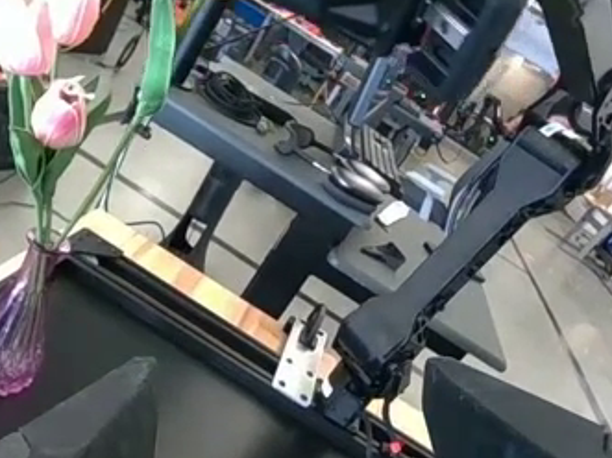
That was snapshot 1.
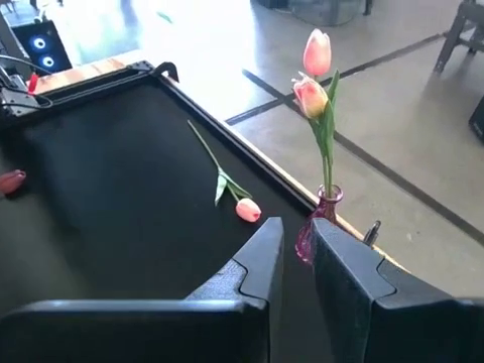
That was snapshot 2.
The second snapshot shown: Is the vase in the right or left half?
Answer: Right
